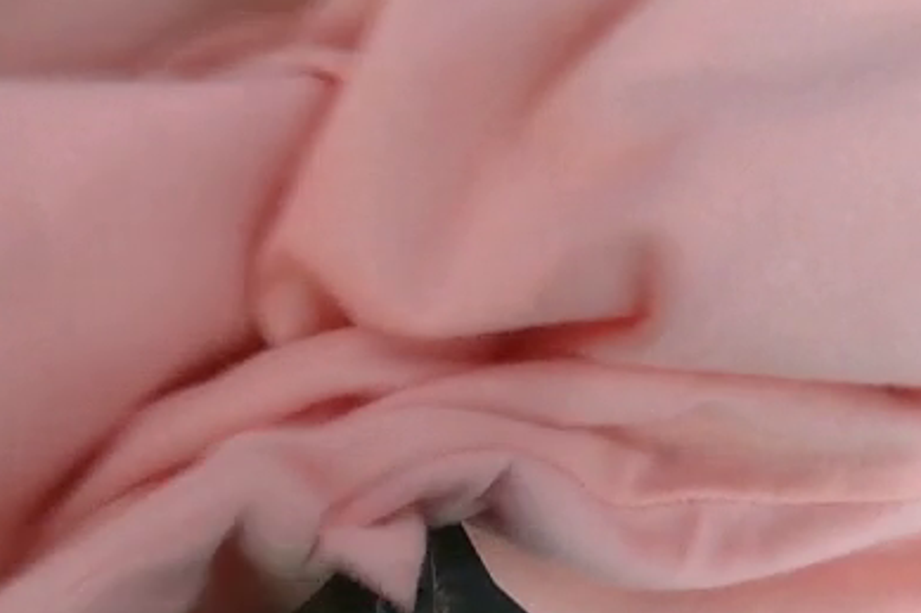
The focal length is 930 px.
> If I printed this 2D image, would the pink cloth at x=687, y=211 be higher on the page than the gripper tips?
yes
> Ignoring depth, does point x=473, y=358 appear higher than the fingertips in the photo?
yes
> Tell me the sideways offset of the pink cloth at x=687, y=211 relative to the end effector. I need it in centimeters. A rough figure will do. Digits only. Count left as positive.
-4
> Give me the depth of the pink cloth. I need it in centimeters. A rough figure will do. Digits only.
12
